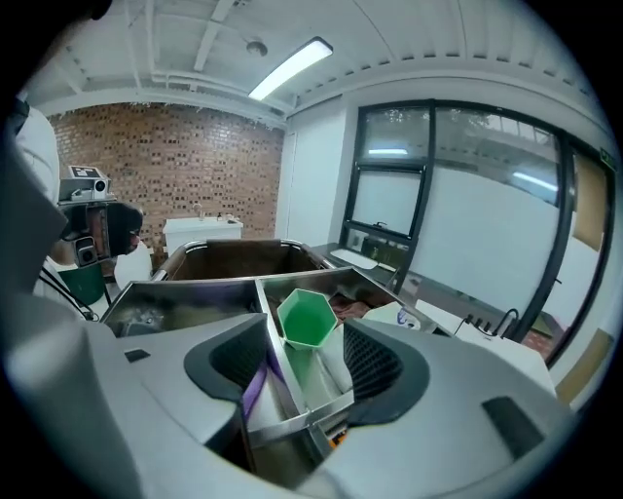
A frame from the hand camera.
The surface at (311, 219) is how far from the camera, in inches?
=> I'd estimate 87.4 inches.
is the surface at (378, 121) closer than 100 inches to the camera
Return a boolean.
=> true
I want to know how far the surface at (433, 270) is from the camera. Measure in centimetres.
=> It's 139.0 centimetres away.
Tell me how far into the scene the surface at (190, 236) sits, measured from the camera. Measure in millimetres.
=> The depth is 1594 millimetres.
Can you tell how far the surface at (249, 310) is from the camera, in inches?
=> It's roughly 10.4 inches from the lens.
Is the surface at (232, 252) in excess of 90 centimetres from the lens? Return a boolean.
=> false
